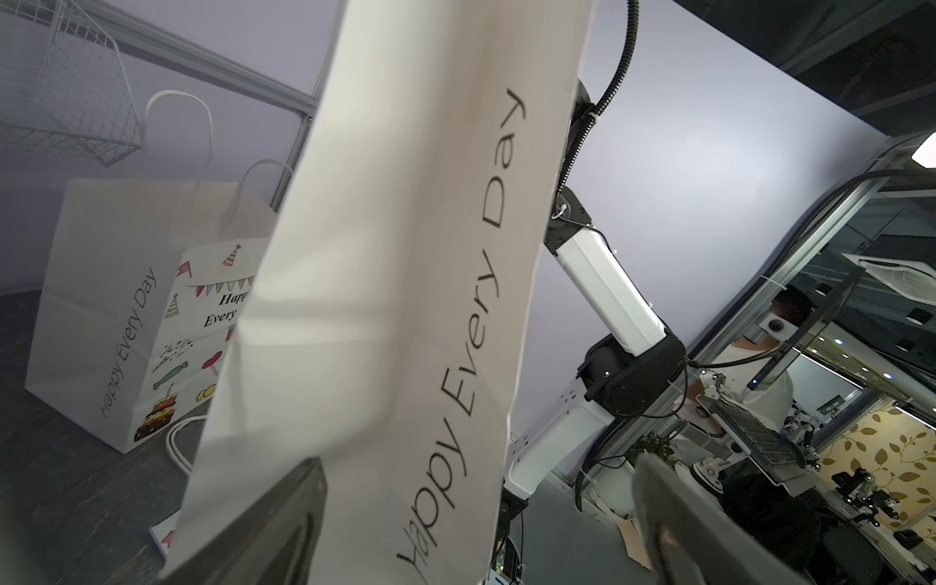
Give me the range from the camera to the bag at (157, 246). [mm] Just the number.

339

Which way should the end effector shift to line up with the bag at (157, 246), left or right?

left

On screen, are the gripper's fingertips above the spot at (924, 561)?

yes

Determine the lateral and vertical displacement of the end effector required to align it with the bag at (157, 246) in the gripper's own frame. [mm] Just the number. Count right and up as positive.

(-326, -29)

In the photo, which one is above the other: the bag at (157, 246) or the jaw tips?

the bag at (157, 246)

